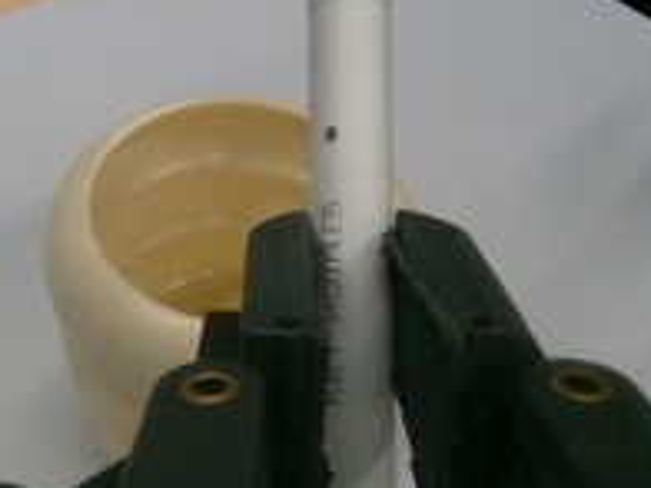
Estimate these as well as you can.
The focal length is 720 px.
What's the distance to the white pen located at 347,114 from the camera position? 0.092 metres
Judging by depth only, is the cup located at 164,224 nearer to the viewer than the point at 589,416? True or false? False
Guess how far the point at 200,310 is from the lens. 0.252 metres
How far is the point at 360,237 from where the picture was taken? 0.091 metres
